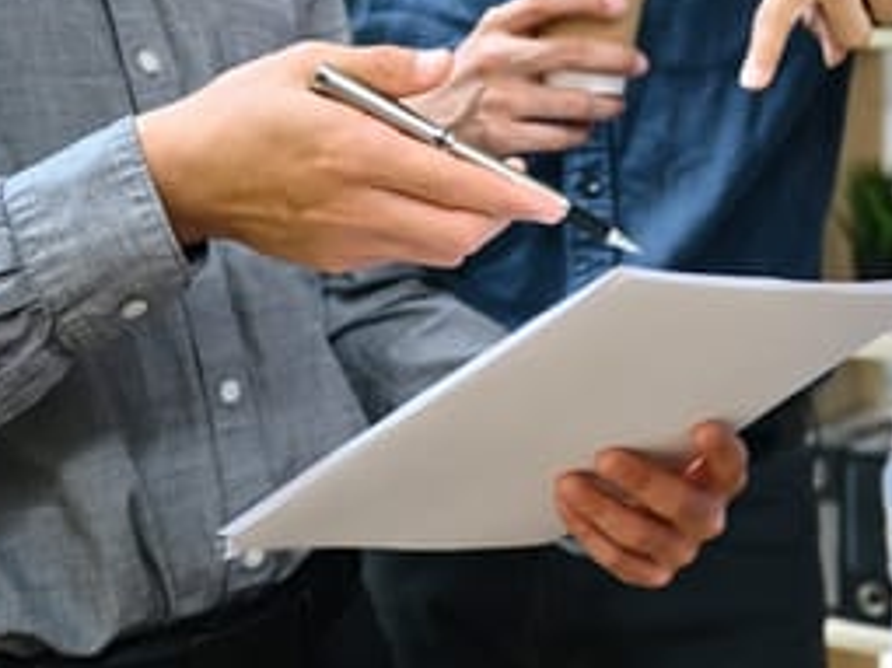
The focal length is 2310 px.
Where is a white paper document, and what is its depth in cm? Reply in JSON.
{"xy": [575, 407], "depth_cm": 82.9}
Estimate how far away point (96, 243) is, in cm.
79.7
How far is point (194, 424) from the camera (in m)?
0.919
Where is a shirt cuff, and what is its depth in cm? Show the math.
Position in the image: (96, 236)
Edges: (78, 141), (110, 337)
Size in the image = sqrt((110 - 78)^2 + (337 - 141)^2) = 199 px
Real size: about 6.9 cm
Distance = focal length * real size / size in the image = 2310 * 6.9 / 199 = 80.1 cm
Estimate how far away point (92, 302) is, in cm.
80.5
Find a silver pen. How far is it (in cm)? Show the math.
Position in the image: (456, 145)
Edges: (316, 71), (638, 246)
Size in the image = sqrt((638 - 316)^2 + (246 - 71)^2) = 366 px
Real size: about 12.8 cm
Distance = focal length * real size / size in the image = 2310 * 12.8 / 366 = 80.8 cm
